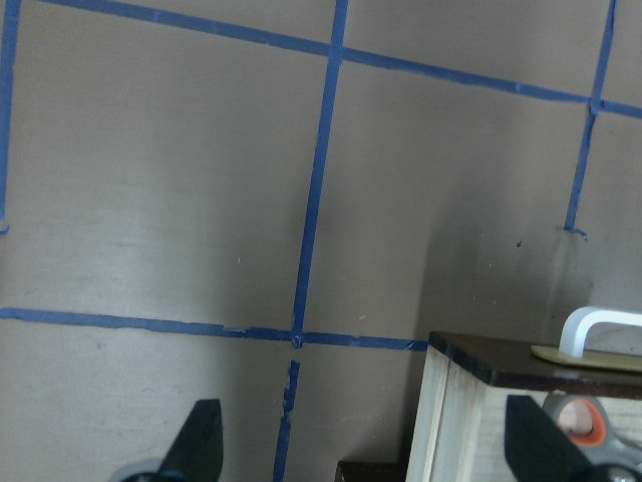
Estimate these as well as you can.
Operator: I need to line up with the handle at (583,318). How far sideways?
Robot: 14.3 centimeters to the right.
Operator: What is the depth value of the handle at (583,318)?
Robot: 27.9 centimeters.
